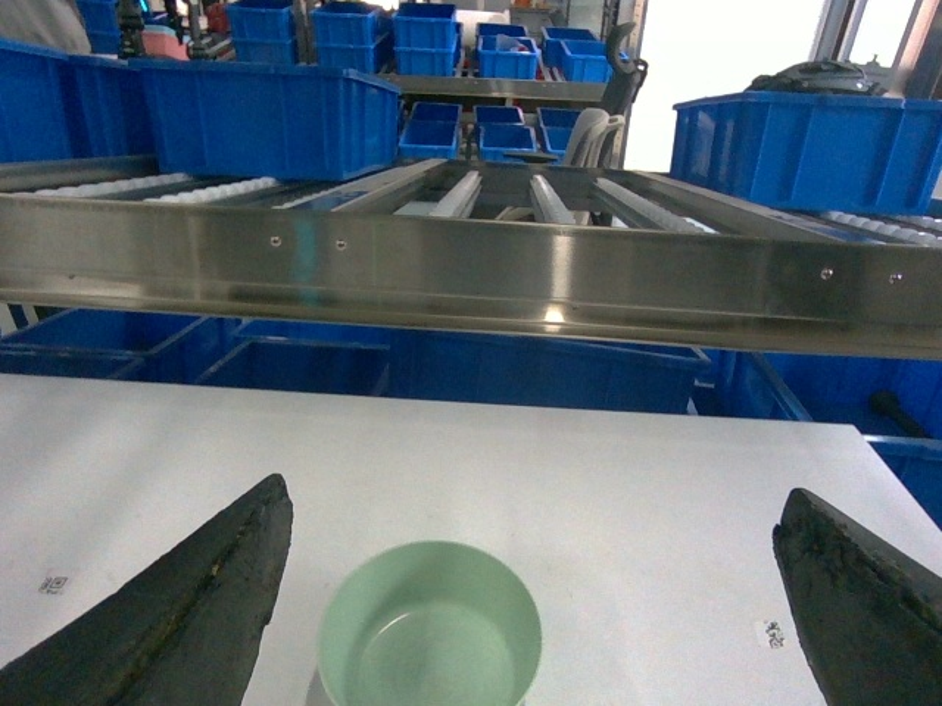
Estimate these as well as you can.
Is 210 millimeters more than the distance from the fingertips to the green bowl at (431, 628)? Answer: Nope
